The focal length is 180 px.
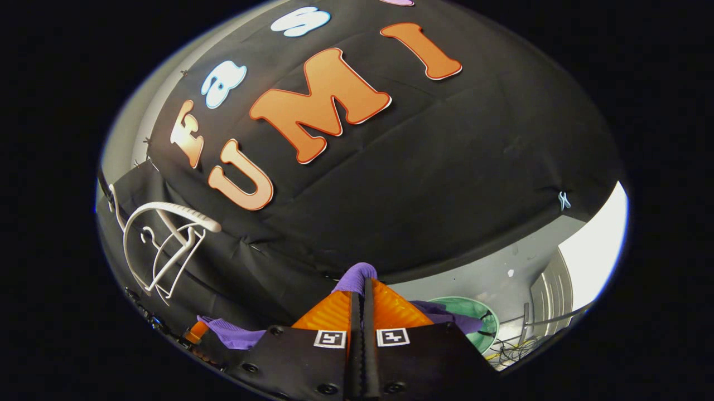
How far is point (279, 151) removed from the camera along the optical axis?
528 millimetres

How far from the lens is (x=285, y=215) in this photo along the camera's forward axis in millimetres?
738

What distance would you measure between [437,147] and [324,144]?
37.7 centimetres

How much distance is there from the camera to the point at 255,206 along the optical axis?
0.689 meters

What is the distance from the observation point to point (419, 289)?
1132mm

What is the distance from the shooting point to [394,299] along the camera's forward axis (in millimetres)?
103

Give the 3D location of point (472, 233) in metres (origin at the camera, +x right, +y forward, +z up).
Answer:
(0.636, 0.837, -0.174)

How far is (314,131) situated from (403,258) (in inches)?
33.53

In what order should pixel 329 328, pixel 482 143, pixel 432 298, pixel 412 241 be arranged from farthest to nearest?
pixel 432 298 → pixel 412 241 → pixel 482 143 → pixel 329 328

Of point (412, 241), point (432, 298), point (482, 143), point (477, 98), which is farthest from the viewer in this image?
point (432, 298)

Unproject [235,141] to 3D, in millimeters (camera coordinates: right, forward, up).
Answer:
(-434, 486, 259)

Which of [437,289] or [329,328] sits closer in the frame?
[329,328]

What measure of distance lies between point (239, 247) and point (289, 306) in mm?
594

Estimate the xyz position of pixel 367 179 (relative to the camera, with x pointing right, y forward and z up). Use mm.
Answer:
(36, 616, 103)

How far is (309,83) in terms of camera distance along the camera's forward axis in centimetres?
40.7

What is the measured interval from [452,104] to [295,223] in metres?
0.824

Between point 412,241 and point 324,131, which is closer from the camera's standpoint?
point 324,131

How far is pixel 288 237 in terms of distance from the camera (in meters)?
0.871

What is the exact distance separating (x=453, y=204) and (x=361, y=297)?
2.369ft

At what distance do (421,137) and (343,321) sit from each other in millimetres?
592

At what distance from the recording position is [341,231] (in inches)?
31.30

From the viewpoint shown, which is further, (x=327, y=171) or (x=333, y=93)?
(x=327, y=171)

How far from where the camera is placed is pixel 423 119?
1.589 ft
